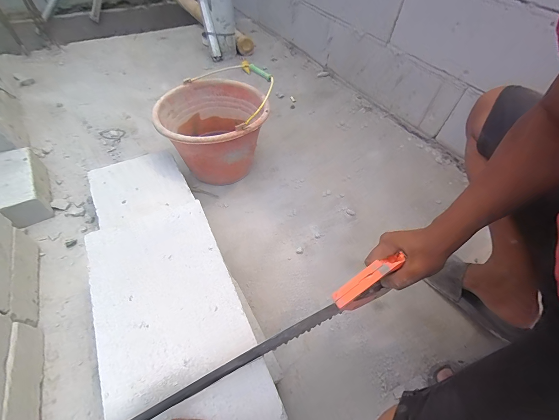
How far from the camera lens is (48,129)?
874mm

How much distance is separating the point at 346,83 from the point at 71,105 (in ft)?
3.595

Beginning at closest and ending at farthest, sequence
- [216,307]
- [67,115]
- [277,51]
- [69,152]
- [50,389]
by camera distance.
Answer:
[216,307], [50,389], [69,152], [67,115], [277,51]

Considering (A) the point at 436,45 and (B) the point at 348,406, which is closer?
(B) the point at 348,406

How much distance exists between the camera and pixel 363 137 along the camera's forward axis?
3.210 ft

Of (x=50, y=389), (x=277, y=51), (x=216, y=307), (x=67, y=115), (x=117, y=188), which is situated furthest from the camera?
(x=277, y=51)

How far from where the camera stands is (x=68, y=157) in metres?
0.801

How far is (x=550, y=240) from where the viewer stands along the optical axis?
1.487ft

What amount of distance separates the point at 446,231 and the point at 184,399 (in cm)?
39.7

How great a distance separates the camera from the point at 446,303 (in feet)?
1.952

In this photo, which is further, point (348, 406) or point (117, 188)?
point (117, 188)

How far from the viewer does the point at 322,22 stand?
116.6cm

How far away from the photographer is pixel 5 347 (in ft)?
1.346

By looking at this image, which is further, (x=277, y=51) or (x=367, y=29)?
(x=277, y=51)

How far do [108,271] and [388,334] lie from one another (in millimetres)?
535

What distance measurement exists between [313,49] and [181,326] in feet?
4.265

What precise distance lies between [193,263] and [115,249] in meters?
0.133

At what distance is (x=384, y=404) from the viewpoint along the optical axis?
469 mm

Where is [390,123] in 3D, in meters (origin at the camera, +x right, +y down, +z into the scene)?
(0.437, -0.340, 1.039)

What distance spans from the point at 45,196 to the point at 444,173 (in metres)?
1.166

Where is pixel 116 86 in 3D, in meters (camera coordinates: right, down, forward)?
(-0.659, -0.500, 1.070)

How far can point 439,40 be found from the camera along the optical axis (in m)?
0.817

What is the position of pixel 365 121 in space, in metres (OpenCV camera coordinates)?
(0.339, -0.348, 1.041)
